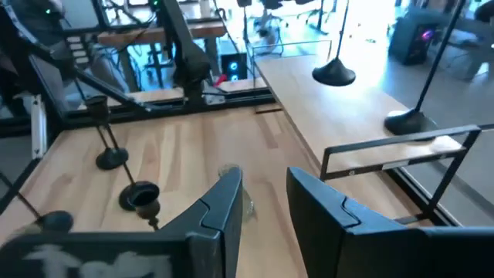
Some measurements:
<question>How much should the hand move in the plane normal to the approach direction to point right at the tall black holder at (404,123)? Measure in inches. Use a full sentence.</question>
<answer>It's 8.2 inches right and 1.9 inches down in the gripper's frame.</answer>
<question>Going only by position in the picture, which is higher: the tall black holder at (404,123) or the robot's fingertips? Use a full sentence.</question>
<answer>The tall black holder at (404,123) is higher in the picture.</answer>
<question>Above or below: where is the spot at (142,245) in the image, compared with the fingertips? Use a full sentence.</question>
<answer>The spot at (142,245) appears below the fingertips in the image.</answer>
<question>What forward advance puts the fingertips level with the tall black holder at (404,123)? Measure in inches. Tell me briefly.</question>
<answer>9.3 inches.</answer>
